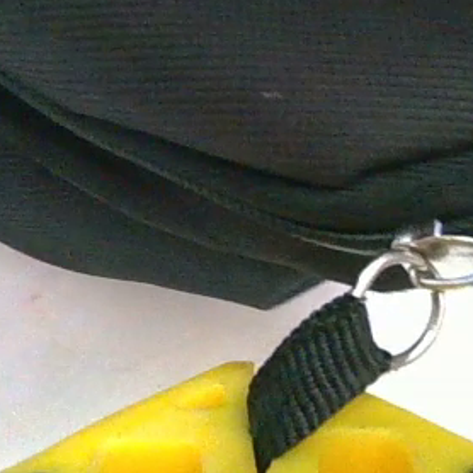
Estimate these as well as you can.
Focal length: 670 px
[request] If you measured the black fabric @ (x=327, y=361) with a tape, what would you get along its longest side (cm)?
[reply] Estimated 1.7 cm.
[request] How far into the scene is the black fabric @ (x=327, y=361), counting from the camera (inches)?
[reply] Somewhere near 2.9 in.
